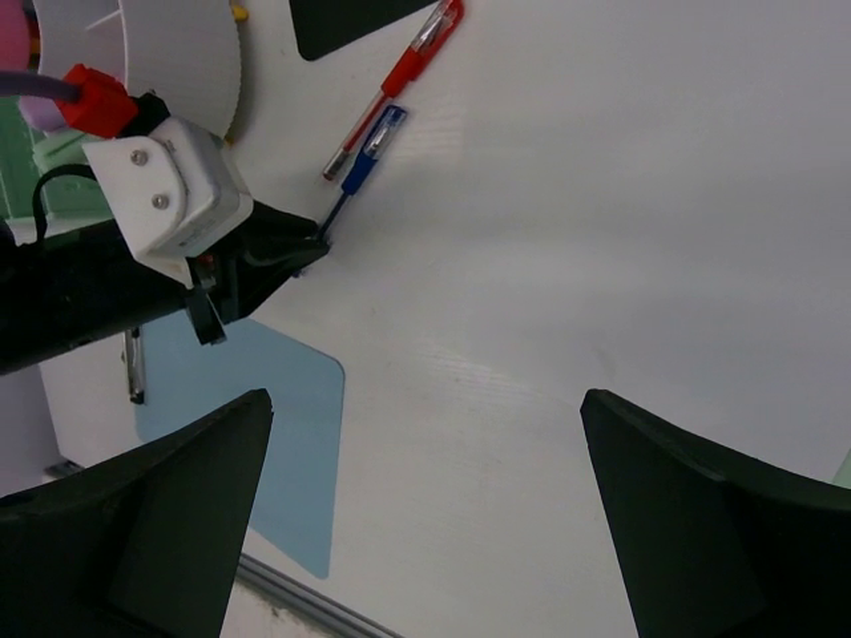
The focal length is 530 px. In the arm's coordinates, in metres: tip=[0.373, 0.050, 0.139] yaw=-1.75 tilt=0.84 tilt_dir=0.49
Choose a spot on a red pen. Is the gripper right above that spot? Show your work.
Red pen: pixel (412, 63)
Spot straight below the gripper: (593, 313)
Gap right in the picture: about -0.106 m
Gap up in the picture: about 0.134 m
Picture right, in the arm's axes = (cos(yaw), sin(yaw)) = (cos(-1.75), sin(-1.75)) = (-0.178, -0.984)
Picture up, in the arm's axes = (-sin(yaw), cos(yaw)) = (0.984, -0.178)
Move = gap right * picture right + gap up * picture up = -0.106 * (-0.178, -0.984) + 0.134 * (0.984, -0.178) = (0.151, 0.080) m
New position = tip + move = (0.373, 0.050) + (0.151, 0.080) = (0.524, 0.130) m
Length of the move = sqrt(0.151^2 + 0.080^2) = 0.171 m
Lined up (within 0.02 m)? 0.171 >= 0.02, so no
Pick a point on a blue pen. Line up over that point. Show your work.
Blue pen: pixel (382, 133)
Spot straight below the gripper: (593, 313)
Gap right in the picture: about -0.132 m
Gap up in the picture: about 0.099 m
Picture right, in the arm's axes = (cos(yaw), sin(yaw)) = (cos(-1.75), sin(-1.75)) = (-0.178, -0.984)
Picture up, in the arm's axes = (-sin(yaw), cos(yaw)) = (0.984, -0.178)
Move = gap right * picture right + gap up * picture up = -0.132 * (-0.178, -0.984) + 0.099 * (0.984, -0.178) = (0.121, 0.112) m
New position = tip + move = (0.373, 0.050) + (0.121, 0.112) = (0.494, 0.162) m
Length of the move = sqrt(0.121^2 + 0.112^2) = 0.165 m
Lined up before moving (within 0.02 m)? 0.165 >= 0.02, so no
